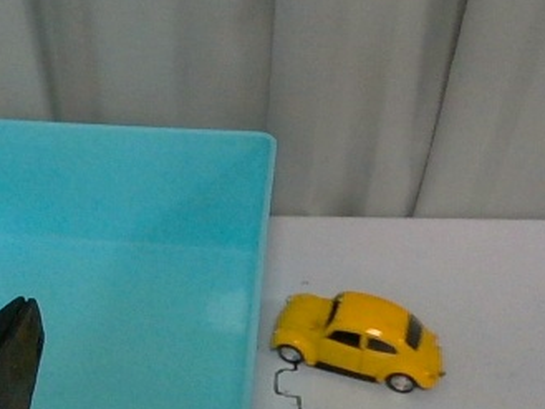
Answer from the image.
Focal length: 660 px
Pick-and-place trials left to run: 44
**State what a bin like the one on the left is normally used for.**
It is normally used for holding or storing things.

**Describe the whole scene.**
A yellow toy car sits on a pale surface to the right of a turquoise bin. Grey curtain-like fabric hangs in the background, and a dark gripper finger shows at the left edge.

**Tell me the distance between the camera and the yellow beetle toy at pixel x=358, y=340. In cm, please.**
40.9

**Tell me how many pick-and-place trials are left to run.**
44 trials

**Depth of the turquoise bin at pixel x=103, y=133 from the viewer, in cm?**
45.9

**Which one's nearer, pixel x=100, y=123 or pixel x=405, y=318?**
pixel x=405, y=318

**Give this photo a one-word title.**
Beetle

